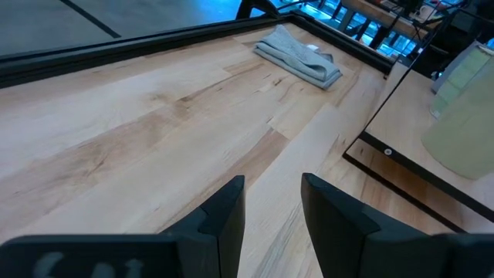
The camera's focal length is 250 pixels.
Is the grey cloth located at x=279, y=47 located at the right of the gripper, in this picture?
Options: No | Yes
Yes
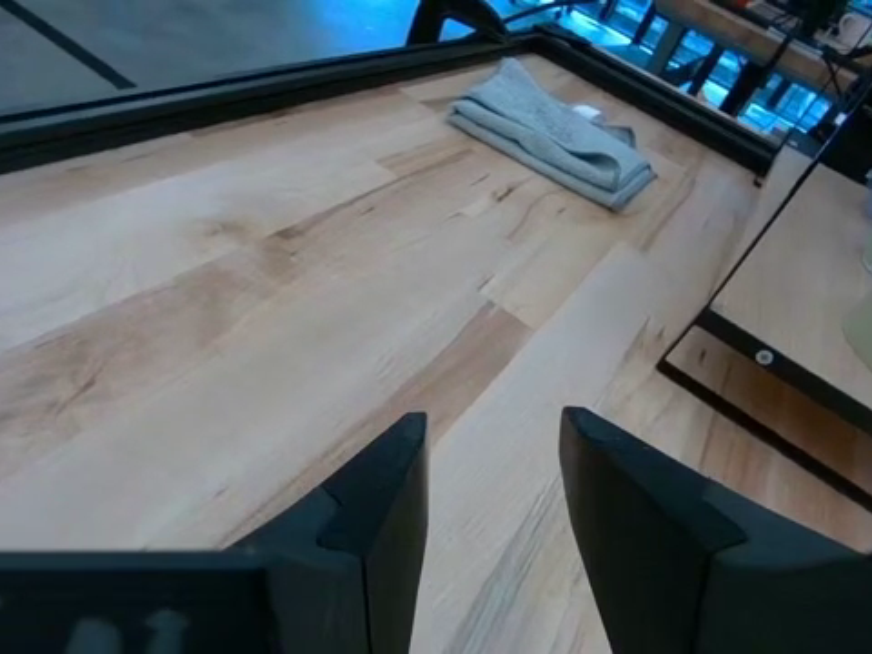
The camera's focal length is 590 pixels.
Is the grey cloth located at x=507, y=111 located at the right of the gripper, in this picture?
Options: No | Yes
Yes
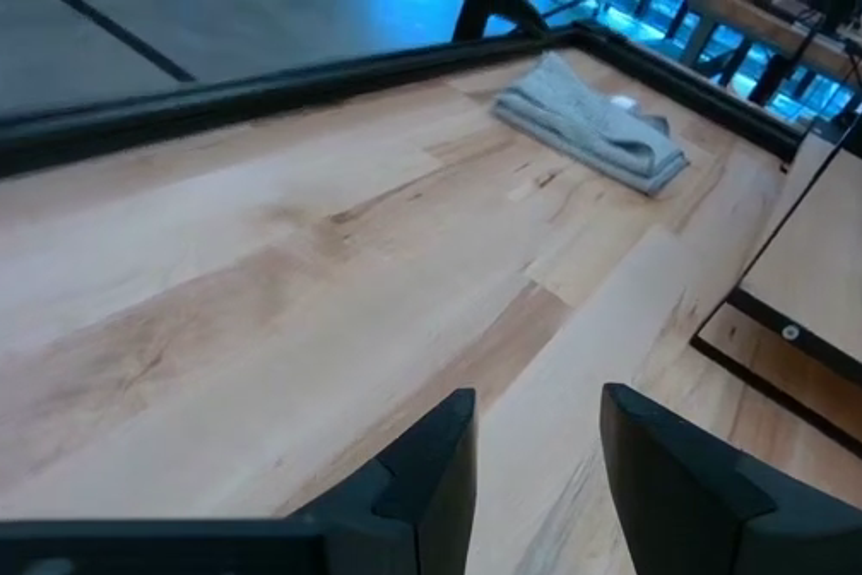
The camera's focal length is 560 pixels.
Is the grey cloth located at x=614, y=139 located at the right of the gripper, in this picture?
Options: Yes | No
Yes
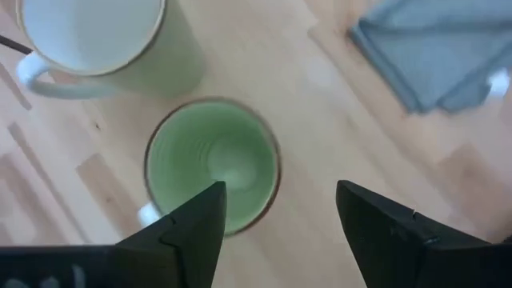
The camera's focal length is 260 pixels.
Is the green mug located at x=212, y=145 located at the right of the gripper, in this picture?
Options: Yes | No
No
